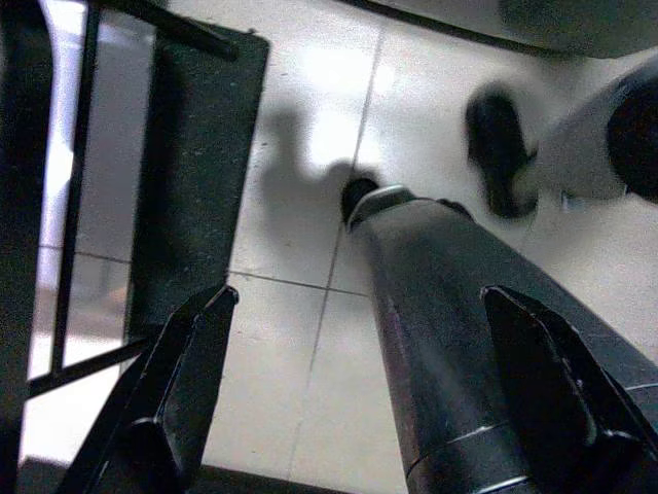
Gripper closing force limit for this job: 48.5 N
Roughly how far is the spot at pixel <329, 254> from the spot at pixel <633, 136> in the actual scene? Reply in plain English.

Straight-line distance, the spot at pixel <329, 254> to the spot at pixel <633, 136>: 42cm.

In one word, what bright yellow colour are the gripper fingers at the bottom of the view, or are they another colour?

Black

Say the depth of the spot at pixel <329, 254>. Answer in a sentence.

The picture puts the spot at pixel <329, 254> at a depth of 63cm.

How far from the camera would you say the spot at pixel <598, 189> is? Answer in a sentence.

The z-distance from the camera to the spot at pixel <598, 189> is 33cm.

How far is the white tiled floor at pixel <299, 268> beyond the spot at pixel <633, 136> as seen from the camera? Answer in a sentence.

The front-to-back separation from the spot at pixel <633, 136> back to the white tiled floor at pixel <299, 268> is 35cm.

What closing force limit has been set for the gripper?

48.5 N

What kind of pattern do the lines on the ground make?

Thin dark lines cross each other to form a grid of large squares.

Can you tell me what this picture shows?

A downward view past two black gripper fingers shows a pale tiled floor, a dark cylindrical object, a dark panel beside a black metal frame, and a blurry dark shoe.

